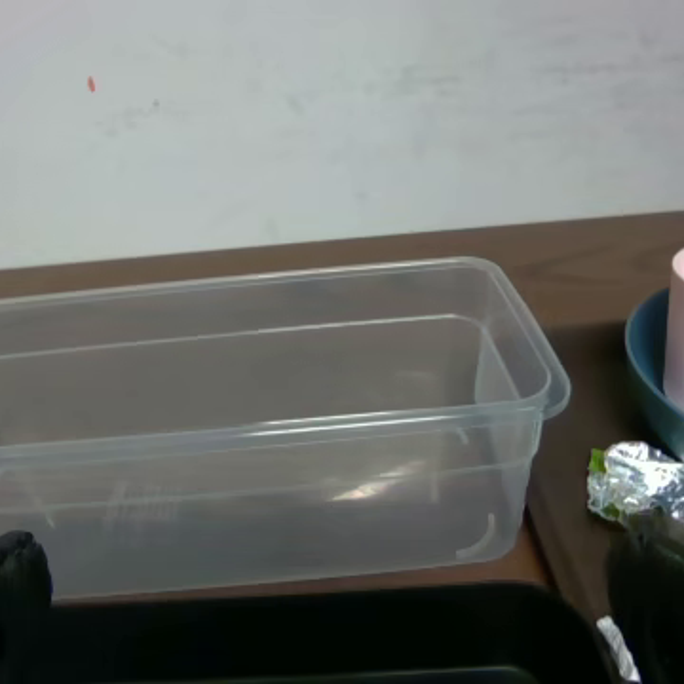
Which way is the foil at (643, 485) from the gripper, left or right?
right

Tell me the distance from the camera to the foil at (643, 485). In metres, please.
0.289 metres

